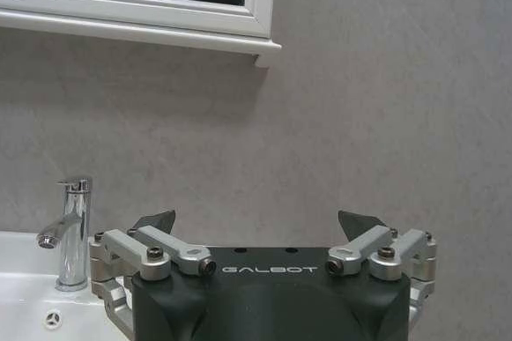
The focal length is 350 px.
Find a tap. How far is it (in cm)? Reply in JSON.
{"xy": [77, 211], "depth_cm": 56.0}
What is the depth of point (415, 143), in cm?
69.4
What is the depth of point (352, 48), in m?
0.690
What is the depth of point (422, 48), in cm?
70.2
